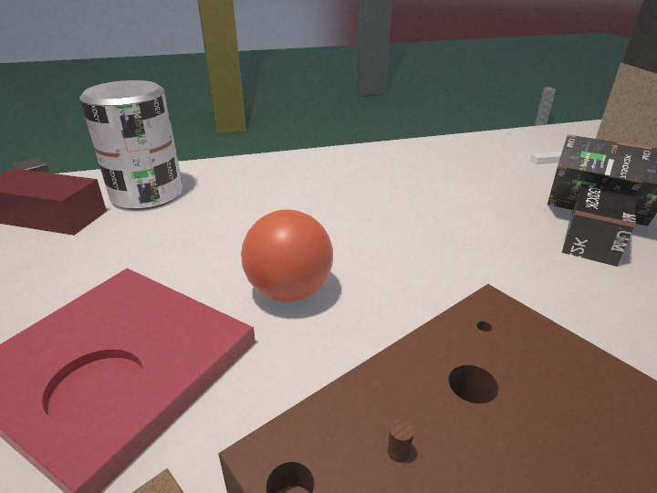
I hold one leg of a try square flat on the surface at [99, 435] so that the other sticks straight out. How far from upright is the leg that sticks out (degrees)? Roughly 0 deg.
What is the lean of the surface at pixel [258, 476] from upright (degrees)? Roughly 90 deg.
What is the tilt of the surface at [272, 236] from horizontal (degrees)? Roughly 35 deg.
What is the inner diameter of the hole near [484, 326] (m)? Roughly 0.008 m.
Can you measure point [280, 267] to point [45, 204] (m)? Roughly 0.251 m.
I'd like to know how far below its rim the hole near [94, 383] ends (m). Roughly 0.007 m.
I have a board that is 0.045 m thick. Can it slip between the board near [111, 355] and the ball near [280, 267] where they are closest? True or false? False.
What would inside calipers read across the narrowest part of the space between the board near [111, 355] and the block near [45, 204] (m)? Roughly 0.104 m.
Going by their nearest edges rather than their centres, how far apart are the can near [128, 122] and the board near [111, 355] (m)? Roughly 0.118 m.
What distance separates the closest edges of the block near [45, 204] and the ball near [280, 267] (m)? Roughly 0.186 m.
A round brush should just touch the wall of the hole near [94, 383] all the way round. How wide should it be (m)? Roughly 0.053 m.
